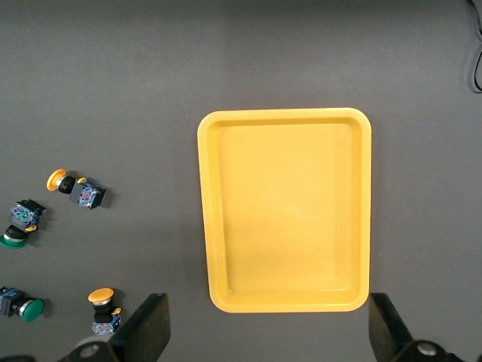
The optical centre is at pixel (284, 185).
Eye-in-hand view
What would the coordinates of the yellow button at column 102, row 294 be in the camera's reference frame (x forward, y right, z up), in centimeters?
(59.5, -31.9, -19.2)
